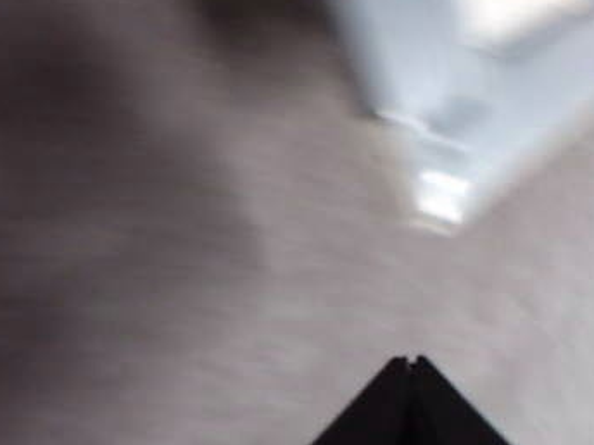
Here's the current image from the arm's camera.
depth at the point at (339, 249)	0.178 m
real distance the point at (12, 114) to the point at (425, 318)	0.112 m
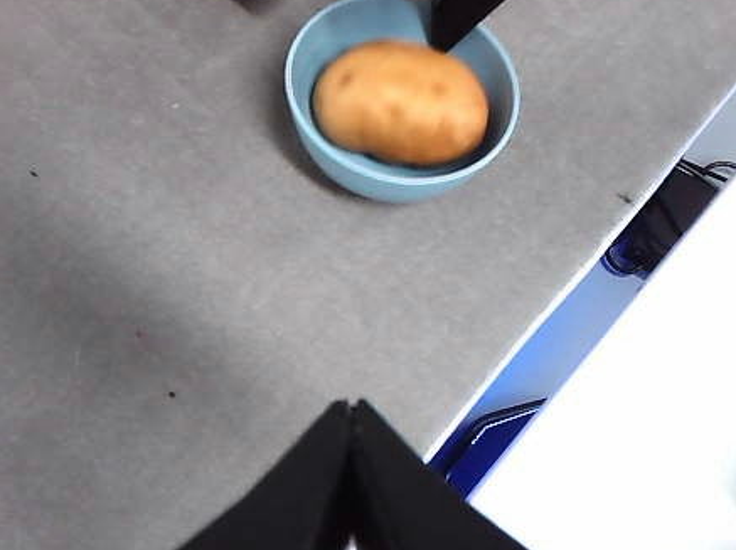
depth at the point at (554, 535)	0.365 m
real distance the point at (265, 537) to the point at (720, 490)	0.353 m
